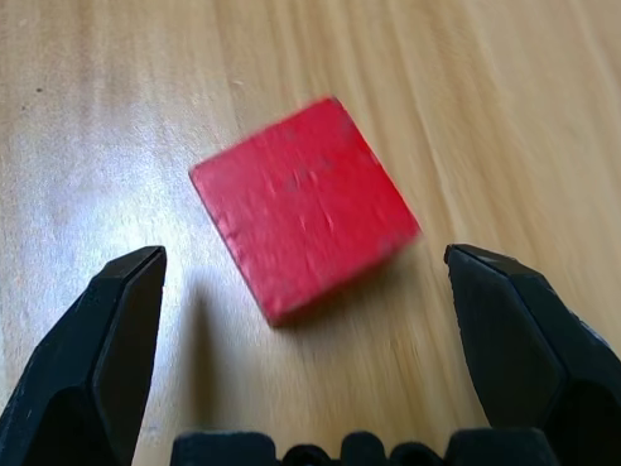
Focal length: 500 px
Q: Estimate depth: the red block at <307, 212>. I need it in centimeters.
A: 10.8 centimeters
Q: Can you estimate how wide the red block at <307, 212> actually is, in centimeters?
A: 3.8 centimeters
